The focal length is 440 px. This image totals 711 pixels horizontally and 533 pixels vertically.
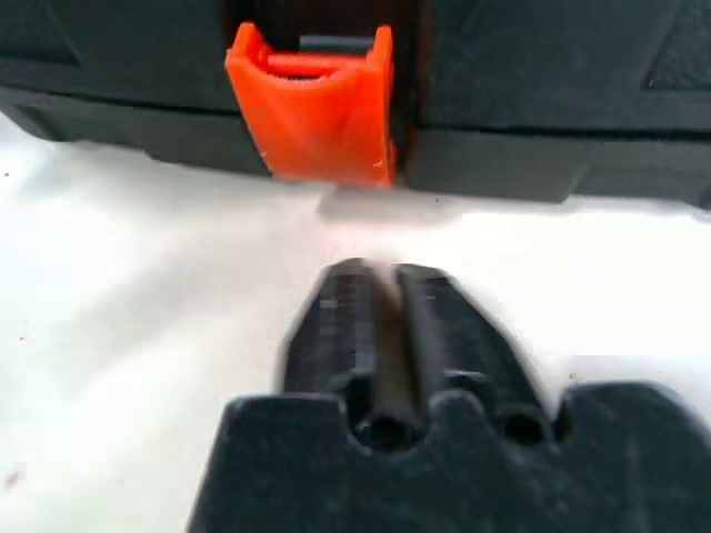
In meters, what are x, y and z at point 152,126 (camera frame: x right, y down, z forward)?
(-0.048, -0.034, 0.107)

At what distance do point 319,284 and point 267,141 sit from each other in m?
0.036

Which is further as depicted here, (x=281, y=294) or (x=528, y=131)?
(x=281, y=294)

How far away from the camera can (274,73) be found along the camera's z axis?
8.3cm

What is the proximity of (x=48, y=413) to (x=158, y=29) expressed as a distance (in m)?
0.086

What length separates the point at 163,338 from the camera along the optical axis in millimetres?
105

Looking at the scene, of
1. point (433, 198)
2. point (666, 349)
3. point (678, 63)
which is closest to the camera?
point (678, 63)

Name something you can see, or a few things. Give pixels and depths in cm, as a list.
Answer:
- orange latch (314, 102): 7.8 cm

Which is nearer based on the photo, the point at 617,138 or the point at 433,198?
the point at 617,138

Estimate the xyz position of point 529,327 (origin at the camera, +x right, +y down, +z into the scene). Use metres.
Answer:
(0.041, 0.014, 0.100)

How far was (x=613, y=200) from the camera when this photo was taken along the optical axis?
113 millimetres

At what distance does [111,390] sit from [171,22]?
0.080 m

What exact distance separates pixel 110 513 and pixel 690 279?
0.137m

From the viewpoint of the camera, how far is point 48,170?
0.135 meters

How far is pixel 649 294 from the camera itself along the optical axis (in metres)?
0.102

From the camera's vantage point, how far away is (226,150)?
0.361 ft

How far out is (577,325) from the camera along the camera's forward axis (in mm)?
100

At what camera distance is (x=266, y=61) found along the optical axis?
0.267 ft
